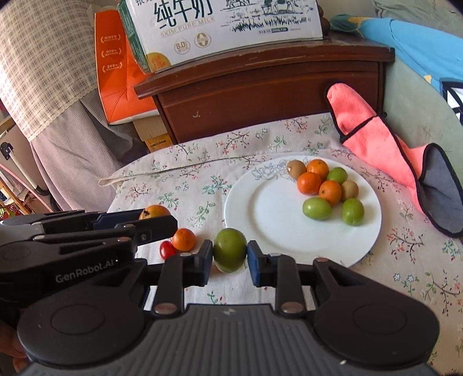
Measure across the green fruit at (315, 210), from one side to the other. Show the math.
True span ≈ 2.6 cm
Opposite edges: (314, 219), (319, 197)
Apparent span = √((319 − 314)² + (219 − 197)²) = 23 px
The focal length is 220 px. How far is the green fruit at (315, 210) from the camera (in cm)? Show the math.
Distance = focal length × true span ÷ apparent span = 220 × 2.6 ÷ 23 = 24.9 cm
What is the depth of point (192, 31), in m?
0.311
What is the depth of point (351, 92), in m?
0.301
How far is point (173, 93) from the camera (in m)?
0.358
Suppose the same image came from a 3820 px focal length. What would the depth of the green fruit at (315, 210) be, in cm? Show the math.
Distance = focal length × true span ÷ apparent span = 3820 × 2.6 ÷ 23 = 431.8 cm
